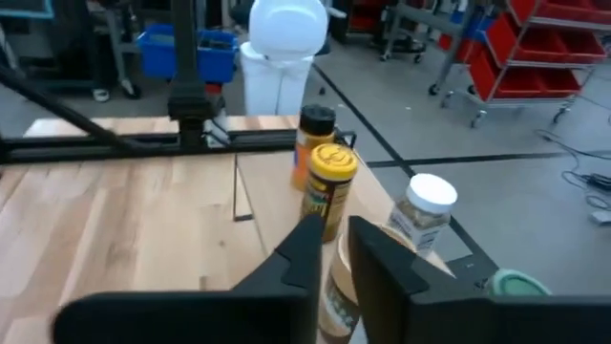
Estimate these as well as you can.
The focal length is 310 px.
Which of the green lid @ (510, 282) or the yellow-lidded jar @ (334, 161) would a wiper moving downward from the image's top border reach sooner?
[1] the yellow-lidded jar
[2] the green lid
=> 1
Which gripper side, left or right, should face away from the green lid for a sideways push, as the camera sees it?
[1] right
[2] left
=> 2
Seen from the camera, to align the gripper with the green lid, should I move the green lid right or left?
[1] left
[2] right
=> 1
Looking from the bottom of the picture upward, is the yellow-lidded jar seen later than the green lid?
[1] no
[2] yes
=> 2
